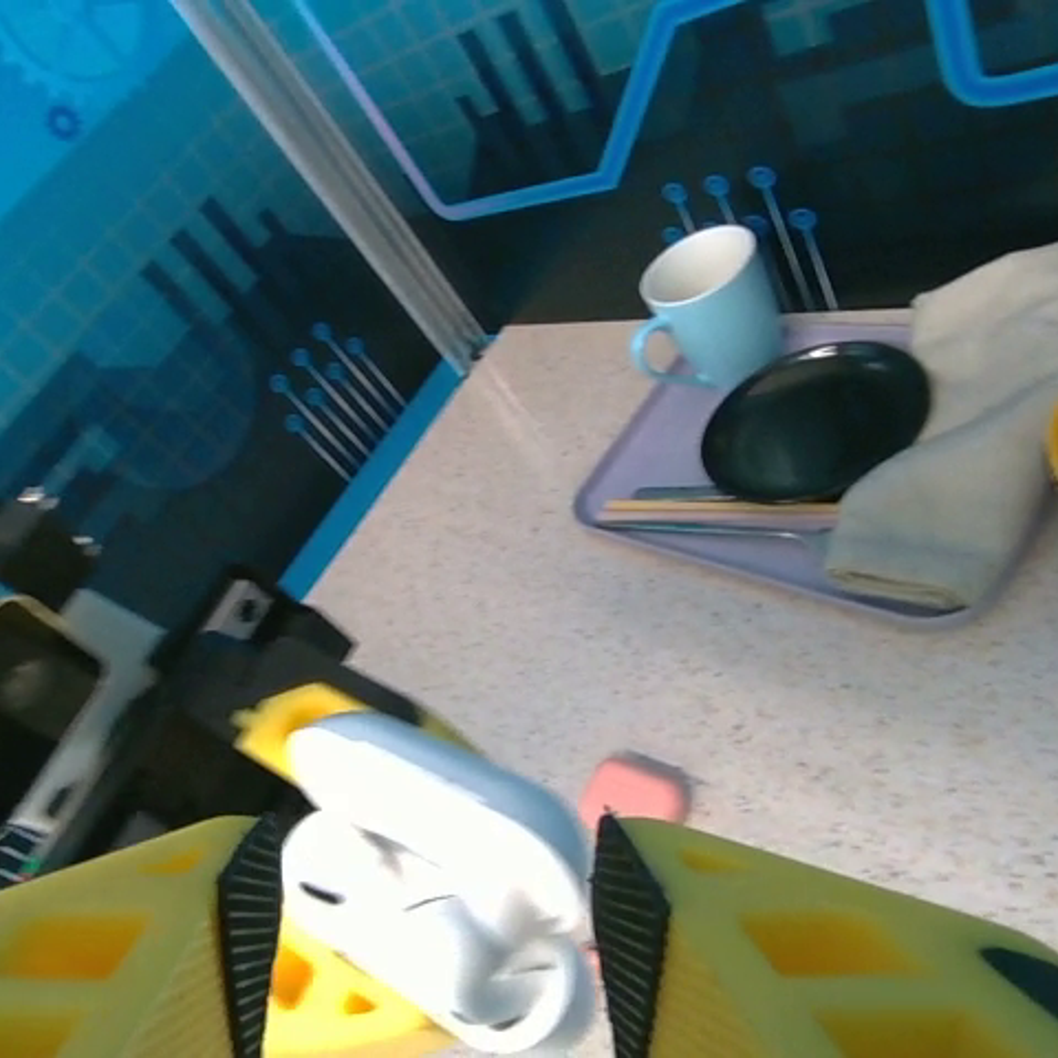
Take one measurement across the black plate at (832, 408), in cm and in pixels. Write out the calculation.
Real size ≈ 14.5 cm
Edges: (723, 488), (906, 355)
Size in pixels = sqrt((906 - 723)^2 + (488 - 355)^2) = 226 px
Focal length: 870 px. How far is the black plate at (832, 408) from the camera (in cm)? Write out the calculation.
Depth = focal length * real size / size in pixels = 870 * 14.5 / 226 = 55.8 cm
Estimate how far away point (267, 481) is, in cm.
88.8
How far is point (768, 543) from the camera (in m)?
0.561
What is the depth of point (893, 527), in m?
0.476
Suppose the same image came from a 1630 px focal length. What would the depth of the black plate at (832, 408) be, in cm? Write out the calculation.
Depth = focal length * real size / size in pixels = 1630 * 14.5 / 226 = 104.6 cm
